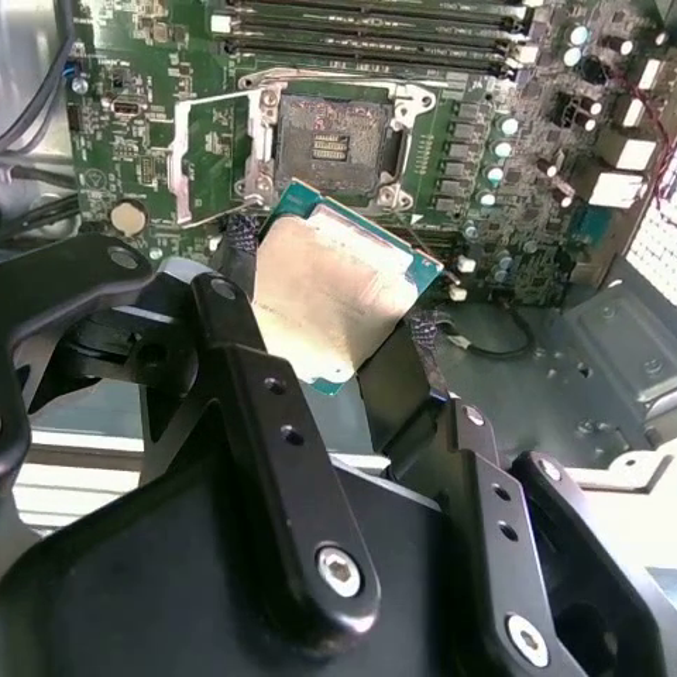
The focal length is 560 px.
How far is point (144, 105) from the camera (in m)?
0.296
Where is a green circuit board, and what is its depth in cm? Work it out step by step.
Location: (188, 52)
Edge pixels: (74, 152), (593, 152)
Apparent span = 593 - 74 = 519 px
Actual span ≈ 28.6 cm
Distance from the camera = focal length * actual span / apparent span = 560 * 28.6 / 519 = 30.9 cm
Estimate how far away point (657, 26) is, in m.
0.267
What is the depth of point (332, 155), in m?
0.307
